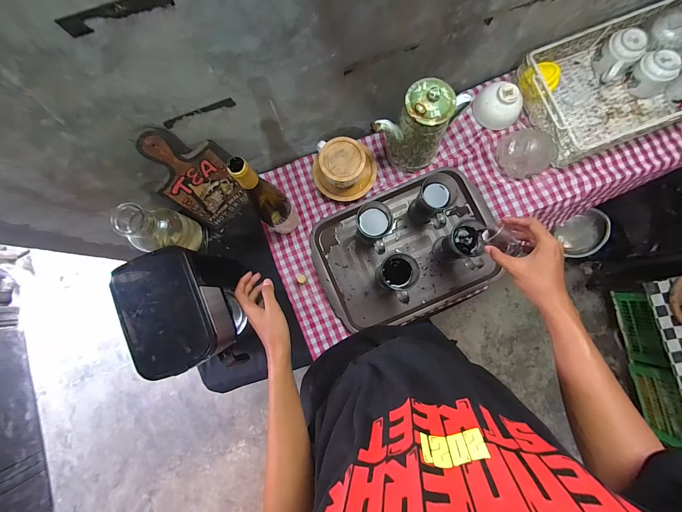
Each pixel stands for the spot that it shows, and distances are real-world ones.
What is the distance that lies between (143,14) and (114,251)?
2.355ft

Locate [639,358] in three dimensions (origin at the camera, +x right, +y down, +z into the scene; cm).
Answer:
(124.6, 42.8, 121.8)

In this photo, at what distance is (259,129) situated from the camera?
23.73 inches

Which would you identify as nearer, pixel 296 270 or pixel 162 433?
pixel 296 270

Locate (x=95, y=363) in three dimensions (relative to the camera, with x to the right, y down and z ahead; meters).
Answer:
(-1.214, 0.531, 1.443)

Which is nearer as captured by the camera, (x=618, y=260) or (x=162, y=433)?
(x=618, y=260)

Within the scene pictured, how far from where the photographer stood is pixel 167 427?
1.371 m

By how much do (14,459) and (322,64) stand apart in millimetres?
1872

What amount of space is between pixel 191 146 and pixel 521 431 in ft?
2.200

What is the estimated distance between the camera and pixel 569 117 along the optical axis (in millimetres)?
708

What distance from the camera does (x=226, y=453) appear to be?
135.7 cm

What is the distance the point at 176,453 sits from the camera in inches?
53.03

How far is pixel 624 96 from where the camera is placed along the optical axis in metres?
0.705

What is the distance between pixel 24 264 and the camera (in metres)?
1.916

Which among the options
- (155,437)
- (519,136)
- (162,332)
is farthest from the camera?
(155,437)

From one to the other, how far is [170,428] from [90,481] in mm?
408

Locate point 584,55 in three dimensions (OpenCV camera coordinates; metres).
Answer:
(0.604, -0.496, 0.724)

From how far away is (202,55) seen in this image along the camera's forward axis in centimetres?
40.9

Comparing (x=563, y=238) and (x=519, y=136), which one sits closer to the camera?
(x=519, y=136)

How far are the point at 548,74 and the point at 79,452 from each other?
7.345 feet

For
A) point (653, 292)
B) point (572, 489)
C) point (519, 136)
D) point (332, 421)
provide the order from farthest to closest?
1. point (653, 292)
2. point (519, 136)
3. point (332, 421)
4. point (572, 489)

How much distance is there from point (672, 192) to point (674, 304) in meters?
0.385

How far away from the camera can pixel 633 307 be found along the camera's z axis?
3.975 ft
